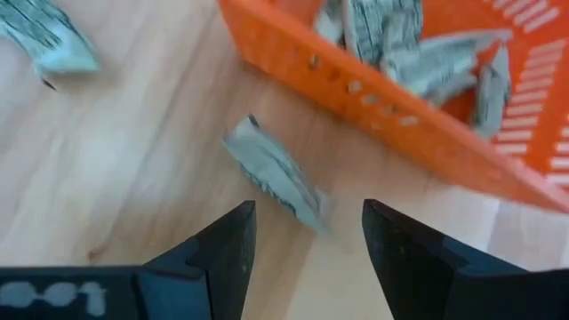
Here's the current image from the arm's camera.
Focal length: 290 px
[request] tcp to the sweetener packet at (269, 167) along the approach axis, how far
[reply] 12 mm
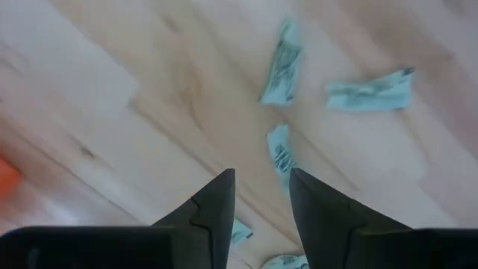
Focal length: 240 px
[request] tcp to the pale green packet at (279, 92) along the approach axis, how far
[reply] 67 mm
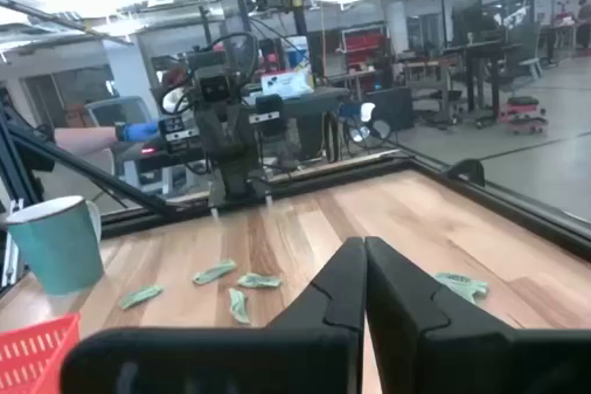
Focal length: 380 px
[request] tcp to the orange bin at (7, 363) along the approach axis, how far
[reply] 176 mm
